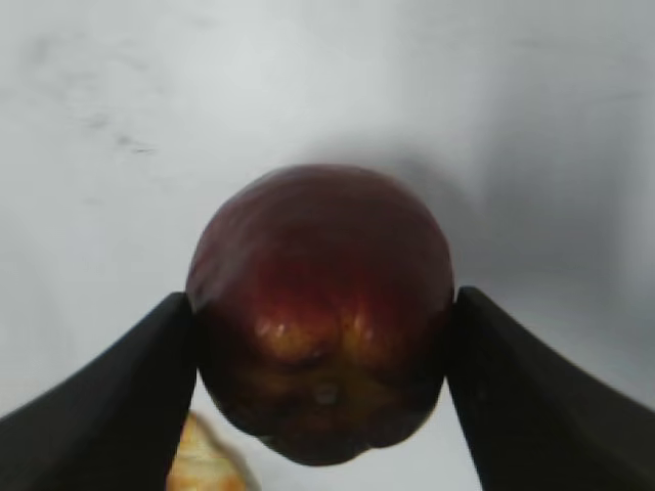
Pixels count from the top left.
> Find the depth of pixel (121, 210). Give it in inches. Round it.
8 in
> Tell me which of pixel (586, 76) and the apple near (322, 308) is more distant from the lens.
pixel (586, 76)
> closer one? pixel (513, 182) / pixel (514, 399)
pixel (514, 399)
> what is distance of pixel (165, 160) to the camera
Give it in inches. Round it.
8 in
